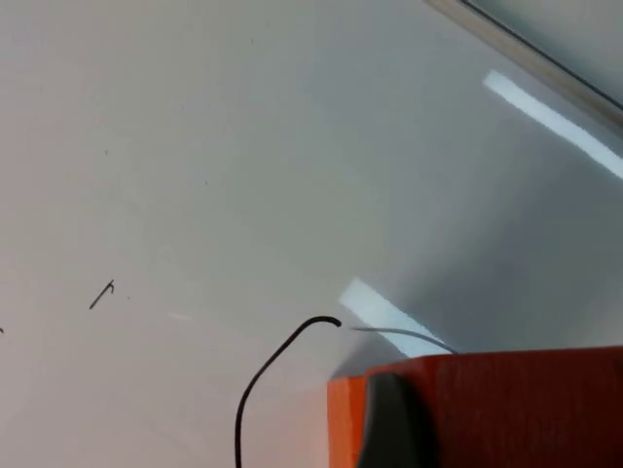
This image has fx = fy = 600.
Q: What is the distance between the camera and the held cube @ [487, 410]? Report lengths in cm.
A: 11.5
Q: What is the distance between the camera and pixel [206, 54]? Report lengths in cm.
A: 25.8
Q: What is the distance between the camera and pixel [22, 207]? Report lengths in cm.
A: 23.3
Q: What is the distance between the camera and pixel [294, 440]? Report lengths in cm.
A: 22.2
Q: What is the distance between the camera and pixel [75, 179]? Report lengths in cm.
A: 23.8
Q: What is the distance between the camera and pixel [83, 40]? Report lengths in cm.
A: 25.4
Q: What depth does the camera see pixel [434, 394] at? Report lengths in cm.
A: 11.5
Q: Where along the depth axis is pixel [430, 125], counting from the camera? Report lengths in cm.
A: 26.1
